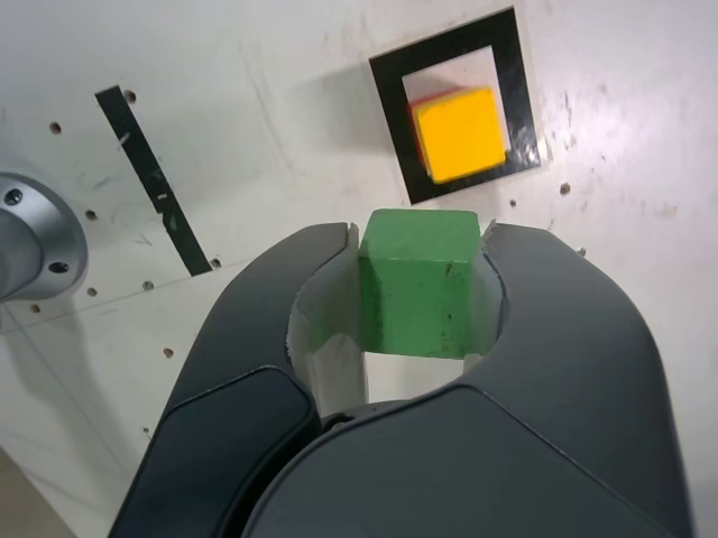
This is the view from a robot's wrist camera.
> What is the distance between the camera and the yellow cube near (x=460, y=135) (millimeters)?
252
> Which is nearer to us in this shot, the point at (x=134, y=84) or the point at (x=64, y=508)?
point at (x=134, y=84)
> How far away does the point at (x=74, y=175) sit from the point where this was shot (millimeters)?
333
